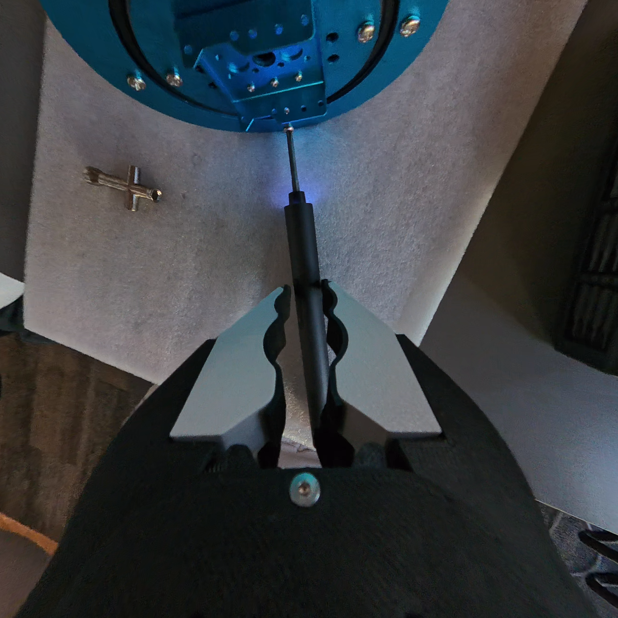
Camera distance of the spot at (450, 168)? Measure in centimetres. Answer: 14.3 cm
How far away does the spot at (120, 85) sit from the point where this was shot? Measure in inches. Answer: 3.9 in
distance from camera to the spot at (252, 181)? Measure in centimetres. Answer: 15.7 cm
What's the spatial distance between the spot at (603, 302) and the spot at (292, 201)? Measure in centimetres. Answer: 16.5 cm
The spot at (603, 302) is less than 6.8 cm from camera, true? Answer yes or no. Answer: no
